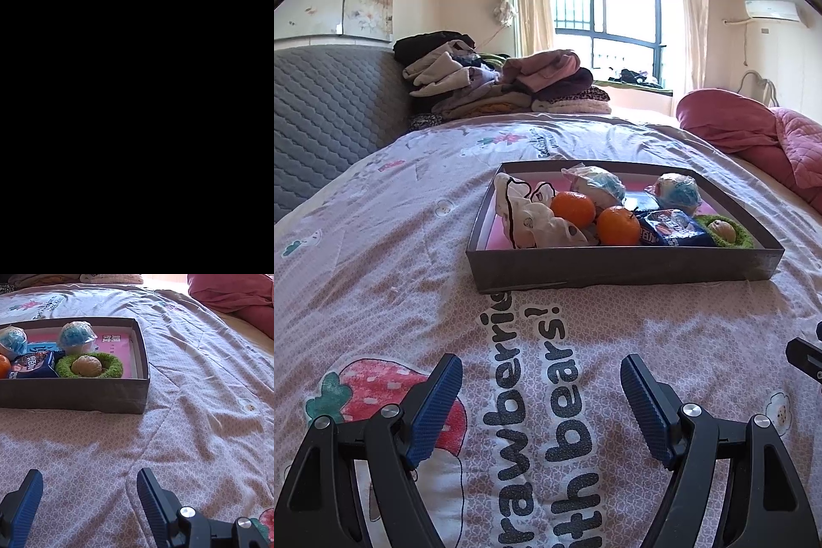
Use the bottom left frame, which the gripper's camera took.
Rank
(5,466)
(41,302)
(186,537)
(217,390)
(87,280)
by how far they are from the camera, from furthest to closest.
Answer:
(87,280) > (41,302) > (217,390) > (5,466) > (186,537)

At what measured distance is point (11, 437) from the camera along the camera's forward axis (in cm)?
14.8

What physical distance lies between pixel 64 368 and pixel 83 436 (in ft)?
0.271

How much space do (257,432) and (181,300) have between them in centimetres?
58.3

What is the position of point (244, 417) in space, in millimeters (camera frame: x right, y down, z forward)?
(121, 5, 203)

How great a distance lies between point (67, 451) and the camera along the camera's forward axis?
14.8 centimetres

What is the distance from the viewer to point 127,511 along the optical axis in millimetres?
120

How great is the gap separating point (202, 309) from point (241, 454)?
50.6cm

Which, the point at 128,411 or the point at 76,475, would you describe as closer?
the point at 76,475

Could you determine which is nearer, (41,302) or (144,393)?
(144,393)

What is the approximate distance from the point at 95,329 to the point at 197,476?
310mm

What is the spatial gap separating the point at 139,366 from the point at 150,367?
0.095 feet

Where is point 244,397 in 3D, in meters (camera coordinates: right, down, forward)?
(0.140, -0.018, 0.235)

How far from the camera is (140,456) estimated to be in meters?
0.156

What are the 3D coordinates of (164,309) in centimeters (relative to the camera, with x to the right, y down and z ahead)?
(8.6, -27.2, 50.4)

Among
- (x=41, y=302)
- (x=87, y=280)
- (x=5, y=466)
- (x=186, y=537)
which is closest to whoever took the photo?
(x=186, y=537)

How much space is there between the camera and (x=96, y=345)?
30.4 cm

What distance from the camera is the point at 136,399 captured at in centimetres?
19.0

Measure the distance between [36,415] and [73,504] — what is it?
0.099 metres

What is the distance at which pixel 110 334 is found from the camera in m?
0.346

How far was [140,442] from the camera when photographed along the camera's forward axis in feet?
0.552

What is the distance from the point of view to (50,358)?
8.14 inches

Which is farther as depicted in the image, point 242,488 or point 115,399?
point 115,399
